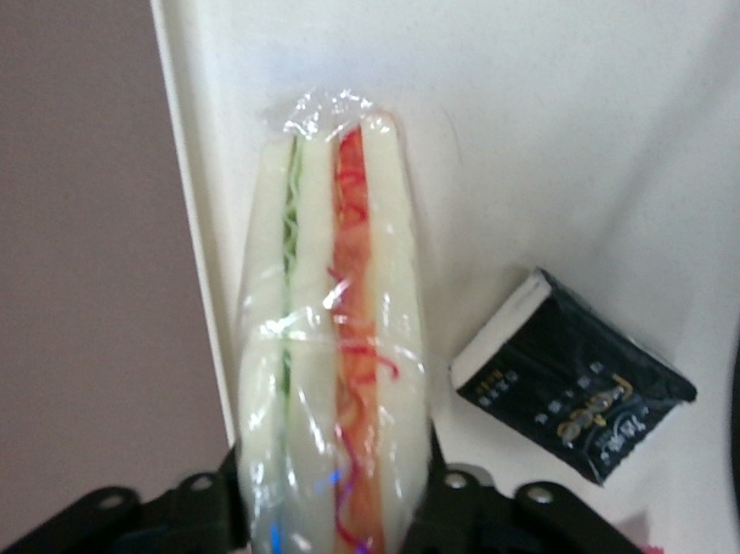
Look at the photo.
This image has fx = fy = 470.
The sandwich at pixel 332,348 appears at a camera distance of 12.0 centimeters.
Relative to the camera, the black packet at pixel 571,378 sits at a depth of 16.1 centimeters.
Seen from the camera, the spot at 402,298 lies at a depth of 12.5 centimeters.
